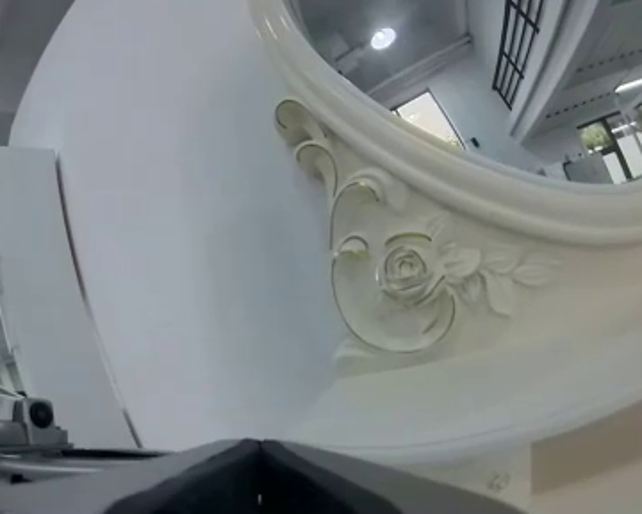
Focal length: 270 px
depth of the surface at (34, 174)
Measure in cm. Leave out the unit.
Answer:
66.5
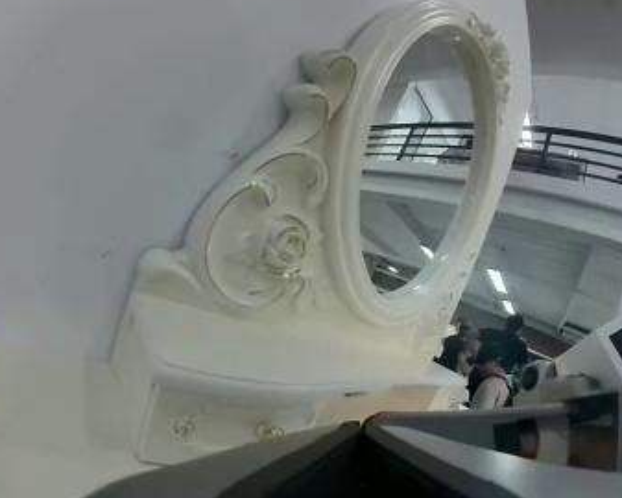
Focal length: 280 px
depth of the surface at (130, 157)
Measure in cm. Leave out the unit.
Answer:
24.6
